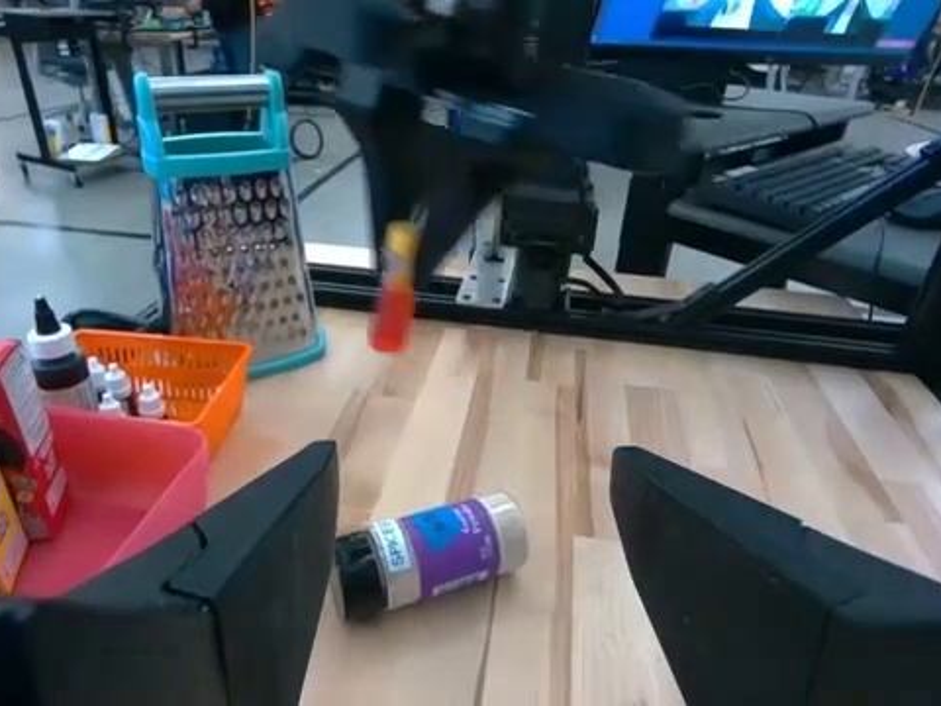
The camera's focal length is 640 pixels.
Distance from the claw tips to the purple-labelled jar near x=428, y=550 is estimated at 9.8in.
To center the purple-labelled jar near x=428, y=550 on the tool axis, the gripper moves 0.2in to the left and 6.2in down.
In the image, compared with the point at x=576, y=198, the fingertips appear lower.
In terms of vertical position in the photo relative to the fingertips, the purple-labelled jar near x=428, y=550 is further down.
